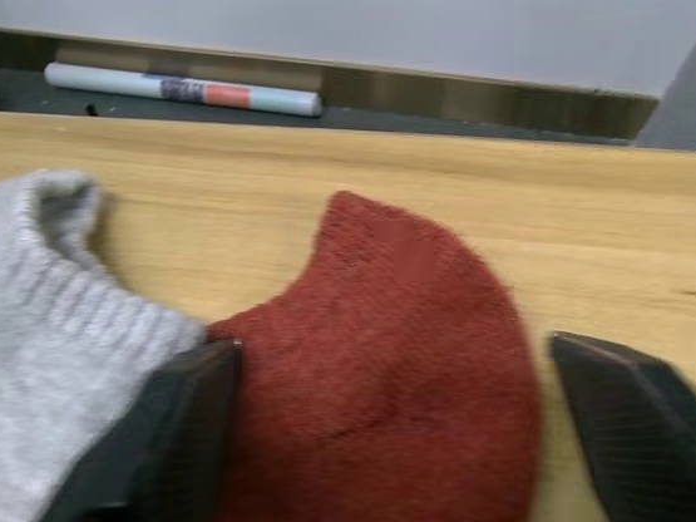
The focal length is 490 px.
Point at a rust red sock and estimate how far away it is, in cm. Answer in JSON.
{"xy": [380, 390], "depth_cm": 10.2}
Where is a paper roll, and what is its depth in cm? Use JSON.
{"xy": [186, 92], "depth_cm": 94.7}
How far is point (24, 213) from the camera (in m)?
0.119
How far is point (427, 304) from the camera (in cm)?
11.3
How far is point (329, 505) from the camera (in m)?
0.094
